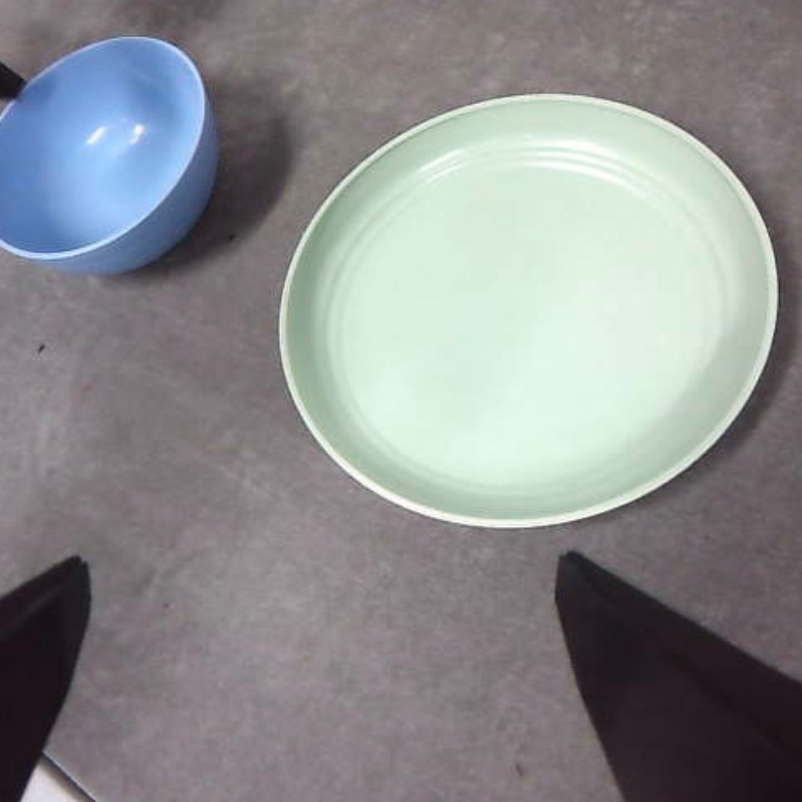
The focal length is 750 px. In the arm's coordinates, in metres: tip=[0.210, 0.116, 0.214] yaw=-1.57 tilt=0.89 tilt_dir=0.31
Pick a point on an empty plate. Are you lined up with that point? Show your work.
Empty plate: pixel (528, 307)
Where the gripper would land if lowered vertically: (499, 689)
Error right in the image ≈ 0.030 m
Error up in the image ≈ 0.156 m
Image right, in the arm's axes = (cos(yaw), sin(yaw)) = (cos(-1.57), sin(-1.57)) = (0.001, -1.000)
Image up, in the arm's axes = (-sin(yaw), cos(yaw)) = (1.000, 0.001)
Move = error right * image right + error up * image up = 0.030 * (0.001, -1.000) + 0.156 * (1.000, 0.001) = (0.156, -0.030) m
Target = tip + move = (0.210, 0.116) + (0.156, -0.030) = (0.366, 0.086) m
Length of the move = sqrt(0.156^2 + (-0.030)^2) = 0.159 m
Lined up (within 0.02 m)? 0.159 >= 0.02, so no
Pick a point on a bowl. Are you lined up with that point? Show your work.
Bowl: pixel (101, 158)
Where the gripper would land if lowered vertically: (499, 689)
Error right in the image ≈ -0.192 m
Error up in the image ≈ 0.286 m
Image right, in the arm's axes = (cos(yaw), sin(yaw)) = (cos(-1.57), sin(-1.57)) = (0.001, -1.000)
Image up, in the arm's axes = (-sin(yaw), cos(yaw)) = (1.000, 0.001)
Move = error right * image right + error up * image up = -0.192 * (0.001, -1.000) + 0.286 * (1.000, 0.001) = (0.286, 0.192) m
Target = tip + move = (0.210, 0.116) + (0.286, 0.192) = (0.496, 0.308) m
Length of the move = sqrt(0.286^2 + 0.192^2) = 0.344 m
Lined up (within 0.02 m)? 0.344 >= 0.02, so no
